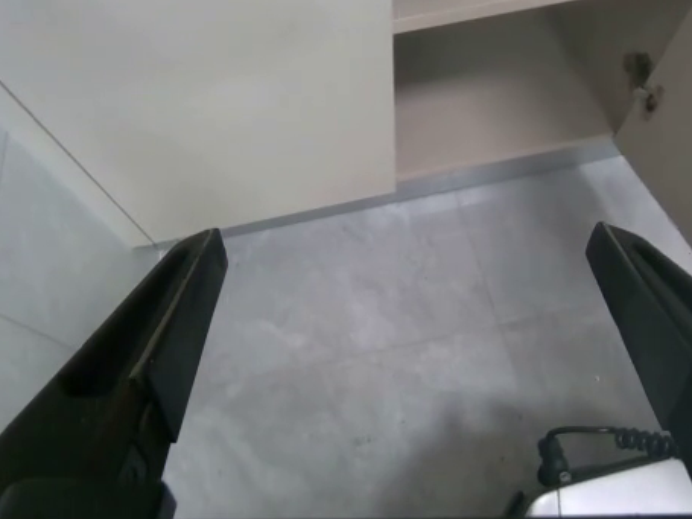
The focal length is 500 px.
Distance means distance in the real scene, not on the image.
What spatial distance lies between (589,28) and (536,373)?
1.806 ft

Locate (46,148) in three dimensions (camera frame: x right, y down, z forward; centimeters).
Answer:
(-32.7, -12.2, 56.0)

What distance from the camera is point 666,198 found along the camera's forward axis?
0.703 m

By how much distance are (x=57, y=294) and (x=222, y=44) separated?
1.097 feet

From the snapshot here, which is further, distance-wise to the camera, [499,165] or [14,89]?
[499,165]

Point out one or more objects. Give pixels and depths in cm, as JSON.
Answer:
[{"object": "floor", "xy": [405, 245], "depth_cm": 86.4}]

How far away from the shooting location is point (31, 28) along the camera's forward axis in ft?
1.438

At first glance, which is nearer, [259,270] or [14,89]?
[14,89]

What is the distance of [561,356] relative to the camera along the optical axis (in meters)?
0.759

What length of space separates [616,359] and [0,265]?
0.812m

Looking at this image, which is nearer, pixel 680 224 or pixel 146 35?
pixel 146 35

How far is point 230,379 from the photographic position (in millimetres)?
794

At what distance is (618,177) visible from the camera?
880 millimetres

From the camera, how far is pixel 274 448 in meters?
0.738

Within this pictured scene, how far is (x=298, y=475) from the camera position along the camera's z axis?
717mm

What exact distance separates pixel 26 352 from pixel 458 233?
25.29 inches

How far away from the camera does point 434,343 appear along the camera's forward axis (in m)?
0.787

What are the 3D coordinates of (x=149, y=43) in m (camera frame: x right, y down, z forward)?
(-0.183, -0.202, 0.475)
